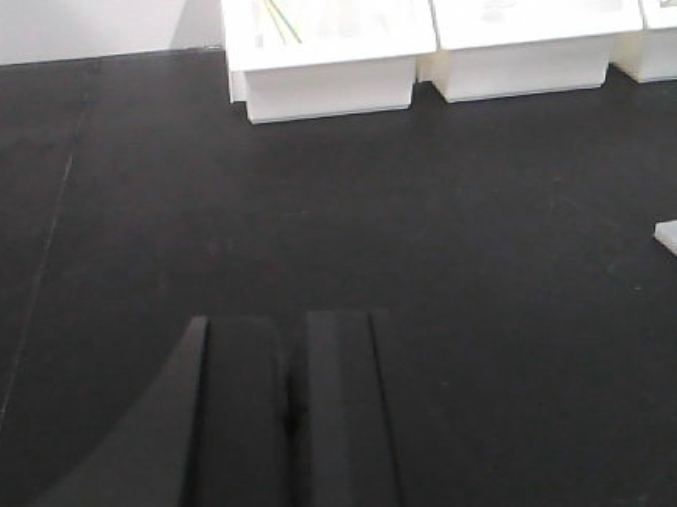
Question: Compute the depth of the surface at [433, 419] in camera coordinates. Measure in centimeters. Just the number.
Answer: 9.3

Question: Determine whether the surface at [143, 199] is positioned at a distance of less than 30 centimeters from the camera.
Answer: no

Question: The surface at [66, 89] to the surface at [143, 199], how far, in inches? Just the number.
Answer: 9.4

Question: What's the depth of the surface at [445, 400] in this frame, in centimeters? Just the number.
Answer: 34.8

